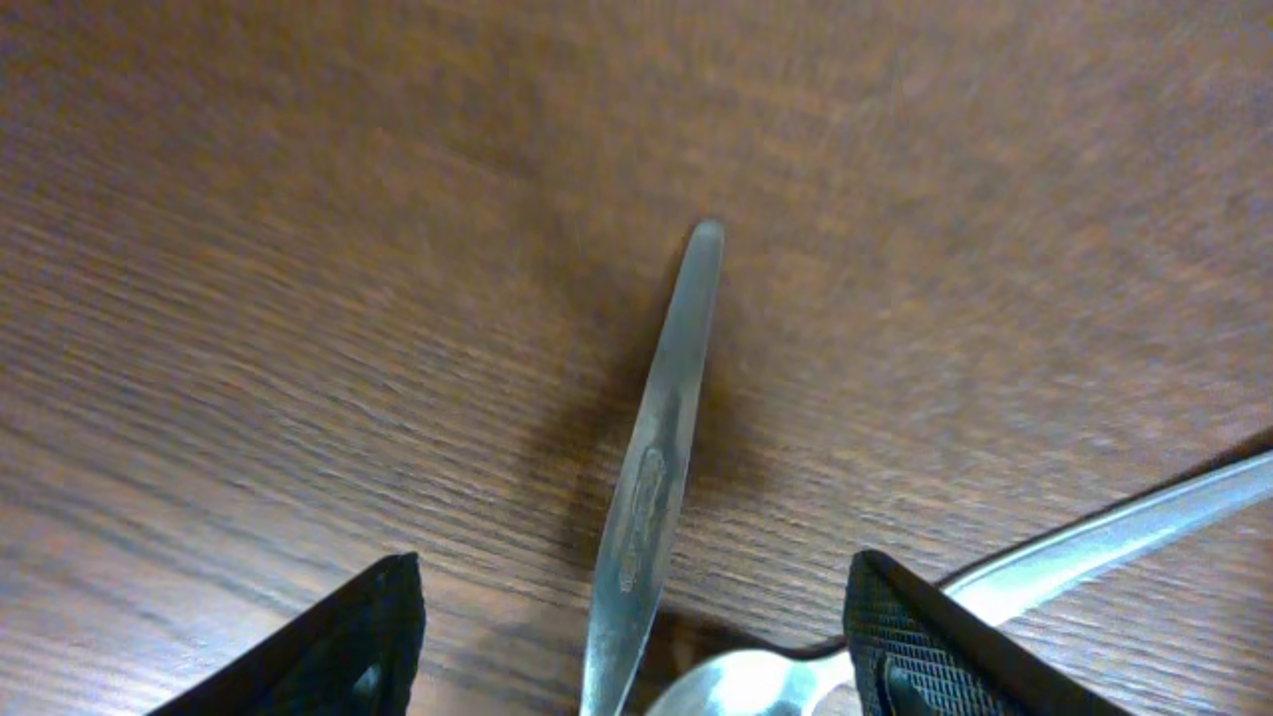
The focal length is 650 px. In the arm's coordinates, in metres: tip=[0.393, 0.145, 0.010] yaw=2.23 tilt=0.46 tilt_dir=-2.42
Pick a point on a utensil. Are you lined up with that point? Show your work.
Utensil: at (633, 555)
Going straight down, the gripper lands at: (636, 548)
Error right in the picture ≈ 0.000 m
Error up in the picture ≈ -0.002 m
Picture right, in the arm's axes = (cos(yaw), sin(yaw)) = (cos(2.23), sin(2.23)) = (-0.612, 0.790)
Picture up, in the arm's axes = (-sin(yaw), cos(yaw)) = (-0.790, -0.612)
Move = error right × picture right + error up × picture up = 0.000 × (-0.612, 0.790) + (-0.002) × (-0.790, -0.612) = (0.002, 0.001) m
New position = tip + move = (0.393, 0.145) + (0.002, 0.001) = (0.395, 0.146) m
Distance to move = √(0.002² + 0.001²) = 0.002 m
Lined up (within 0.02 m)? 0.002 < 0.02, so yes
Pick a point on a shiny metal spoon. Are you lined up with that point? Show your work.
Shiny metal spoon: at (744, 685)
Going straight down, the gripper lands at: (636, 548)
Error right in the picture ≈ 0.019 m
Error up in the picture ≈ -0.024 m
Picture right, in the arm's axes = (cos(yaw), sin(yaw)) = (cos(2.23), sin(2.23)) = (-0.612, 0.790)
Picture up, in the arm's axes = (-sin(yaw), cos(yaw)) = (-0.790, -0.612)
Move = error right × picture right + error up × picture up = 0.019 × (-0.612, 0.790) + (-0.024) × (-0.790, -0.612) = (0.007, 0.030) m
New position = tip + move = (0.393, 0.145) + (0.007, 0.030) = (0.400, 0.175) m
Distance to move = √(0.007² + 0.030²) = 0.031 m
Lined up (within 0.02 m)? 0.031 ≥ 0.02, so no
